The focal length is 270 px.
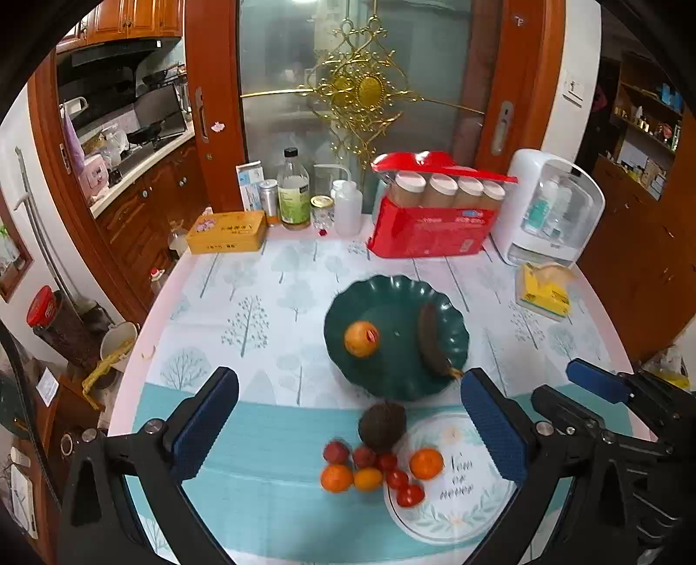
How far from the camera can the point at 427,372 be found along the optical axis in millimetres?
387

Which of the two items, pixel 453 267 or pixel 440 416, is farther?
pixel 453 267

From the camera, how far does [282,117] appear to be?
0.52m

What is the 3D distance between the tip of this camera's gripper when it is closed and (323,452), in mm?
252

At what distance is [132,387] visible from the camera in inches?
13.07

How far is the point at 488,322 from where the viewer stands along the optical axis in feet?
1.53

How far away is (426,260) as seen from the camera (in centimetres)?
57.6

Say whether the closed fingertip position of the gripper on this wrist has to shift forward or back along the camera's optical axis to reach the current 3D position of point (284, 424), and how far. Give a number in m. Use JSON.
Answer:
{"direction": "forward", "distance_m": 0.203}

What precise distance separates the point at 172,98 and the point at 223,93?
1.61 m

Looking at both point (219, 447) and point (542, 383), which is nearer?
point (219, 447)

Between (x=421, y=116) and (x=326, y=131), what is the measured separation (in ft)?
0.76

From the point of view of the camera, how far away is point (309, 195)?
1.916 feet

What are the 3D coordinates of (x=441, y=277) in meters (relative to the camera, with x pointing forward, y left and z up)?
(0.543, -0.200, 0.038)

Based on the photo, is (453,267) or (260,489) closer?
(260,489)

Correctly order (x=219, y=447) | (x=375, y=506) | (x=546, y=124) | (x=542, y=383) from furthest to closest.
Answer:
(x=546, y=124) → (x=542, y=383) → (x=219, y=447) → (x=375, y=506)

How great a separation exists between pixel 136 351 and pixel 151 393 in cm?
9.9

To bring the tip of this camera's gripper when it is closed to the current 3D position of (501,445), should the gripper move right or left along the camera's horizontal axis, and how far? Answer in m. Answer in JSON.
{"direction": "right", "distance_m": 0.053}

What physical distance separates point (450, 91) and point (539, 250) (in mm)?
437

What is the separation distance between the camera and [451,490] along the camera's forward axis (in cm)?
27.1

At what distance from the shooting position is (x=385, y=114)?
1.696 ft

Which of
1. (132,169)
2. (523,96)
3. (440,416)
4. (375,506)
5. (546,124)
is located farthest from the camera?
(132,169)

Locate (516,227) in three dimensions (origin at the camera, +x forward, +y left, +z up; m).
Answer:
(0.502, -0.384, 0.153)

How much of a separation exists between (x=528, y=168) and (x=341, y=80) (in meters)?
0.45

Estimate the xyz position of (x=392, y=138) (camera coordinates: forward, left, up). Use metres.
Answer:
(0.566, -0.112, 0.380)

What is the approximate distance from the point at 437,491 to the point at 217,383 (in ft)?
1.11

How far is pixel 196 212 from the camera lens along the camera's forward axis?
1702 millimetres

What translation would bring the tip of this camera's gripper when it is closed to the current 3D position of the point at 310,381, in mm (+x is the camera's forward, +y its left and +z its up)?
(249, 53, -94)
